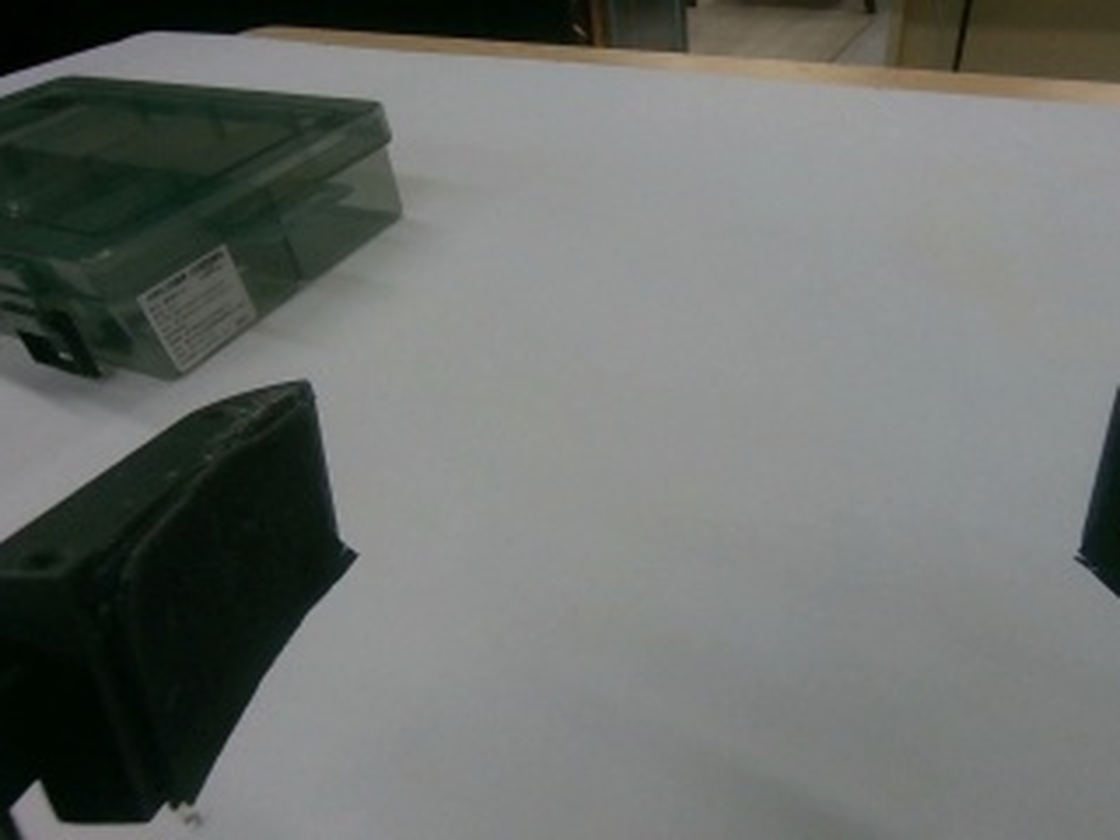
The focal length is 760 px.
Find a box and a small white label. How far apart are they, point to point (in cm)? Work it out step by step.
Box: pixel (138, 208), depth ≈ 24.5 cm
Small white label: pixel (197, 306), depth ≈ 25.0 cm
Difference in the image plane ≈ 3.5 cm
Depth difference = 25.0 - 24.5 = 0.5 cm
Distance = √(difference in the image plane² + depth difference²) = √(3.5² + 0.5²) = 3.5 cm
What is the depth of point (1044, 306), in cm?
24.5
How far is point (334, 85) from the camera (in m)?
0.487
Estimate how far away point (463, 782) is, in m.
0.143
